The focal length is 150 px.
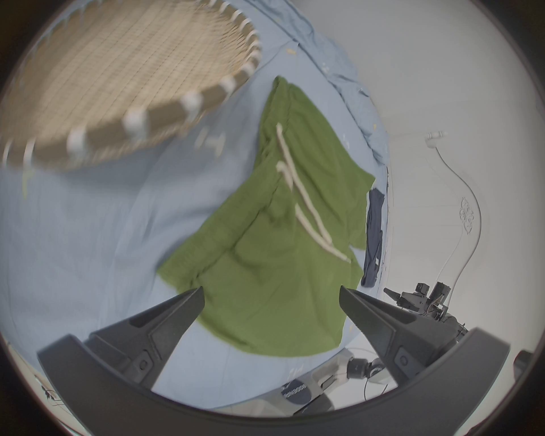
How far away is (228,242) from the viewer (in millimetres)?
117

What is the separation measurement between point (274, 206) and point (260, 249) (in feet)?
0.134

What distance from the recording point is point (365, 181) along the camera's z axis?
1.282ft

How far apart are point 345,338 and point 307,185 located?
570 millimetres

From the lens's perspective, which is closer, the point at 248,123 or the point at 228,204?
the point at 228,204

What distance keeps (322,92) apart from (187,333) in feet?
1.901

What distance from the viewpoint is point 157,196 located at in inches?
4.29

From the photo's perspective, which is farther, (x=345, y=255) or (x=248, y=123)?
(x=345, y=255)

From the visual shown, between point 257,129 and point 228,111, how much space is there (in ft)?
0.149

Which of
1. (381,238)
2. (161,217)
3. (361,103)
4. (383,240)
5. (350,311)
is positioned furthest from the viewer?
(383,240)

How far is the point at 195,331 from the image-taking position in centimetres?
12.3

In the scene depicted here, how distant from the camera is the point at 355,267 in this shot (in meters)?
0.374

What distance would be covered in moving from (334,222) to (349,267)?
129mm

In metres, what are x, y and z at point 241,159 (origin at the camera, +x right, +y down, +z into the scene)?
(-0.037, -0.070, 0.166)

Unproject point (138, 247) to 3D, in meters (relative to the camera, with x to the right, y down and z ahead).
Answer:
(-0.115, 0.025, 0.097)

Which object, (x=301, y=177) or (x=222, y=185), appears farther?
(x=301, y=177)

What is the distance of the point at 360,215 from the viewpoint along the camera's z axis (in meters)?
0.416

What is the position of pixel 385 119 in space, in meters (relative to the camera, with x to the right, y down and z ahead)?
(1.245, -1.095, 1.185)

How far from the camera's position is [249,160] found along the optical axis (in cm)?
17.4

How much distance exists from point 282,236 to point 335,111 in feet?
1.484

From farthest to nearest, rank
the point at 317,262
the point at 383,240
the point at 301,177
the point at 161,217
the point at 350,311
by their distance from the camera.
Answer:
the point at 383,240 > the point at 317,262 > the point at 301,177 > the point at 161,217 > the point at 350,311

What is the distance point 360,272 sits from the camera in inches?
15.91

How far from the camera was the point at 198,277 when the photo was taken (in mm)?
118
